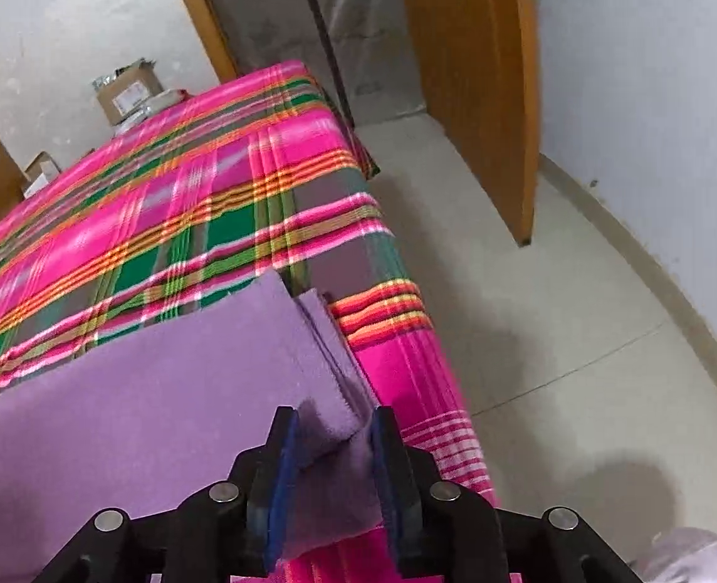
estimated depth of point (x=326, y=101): 383mm
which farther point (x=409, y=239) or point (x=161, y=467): Point (x=409, y=239)
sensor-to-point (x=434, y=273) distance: 1158mm
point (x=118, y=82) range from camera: 1008mm
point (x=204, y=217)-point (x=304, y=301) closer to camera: Point (x=304, y=301)
